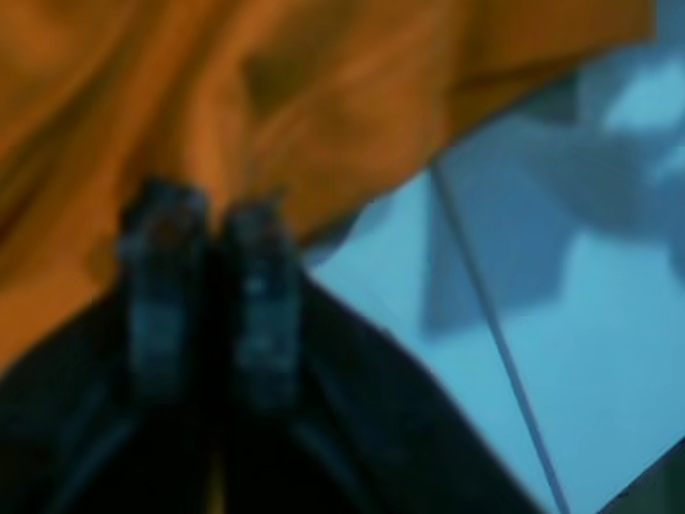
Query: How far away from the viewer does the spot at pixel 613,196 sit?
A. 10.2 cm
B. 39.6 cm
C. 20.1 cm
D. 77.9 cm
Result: C
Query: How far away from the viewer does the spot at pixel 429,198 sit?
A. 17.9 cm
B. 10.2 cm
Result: A
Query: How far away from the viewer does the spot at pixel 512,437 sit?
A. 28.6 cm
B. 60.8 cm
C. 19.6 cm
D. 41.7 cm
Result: C
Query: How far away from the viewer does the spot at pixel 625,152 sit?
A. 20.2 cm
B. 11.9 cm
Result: A
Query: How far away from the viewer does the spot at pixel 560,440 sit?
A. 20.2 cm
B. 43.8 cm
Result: A
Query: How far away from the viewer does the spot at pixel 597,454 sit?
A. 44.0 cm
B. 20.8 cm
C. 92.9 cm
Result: B
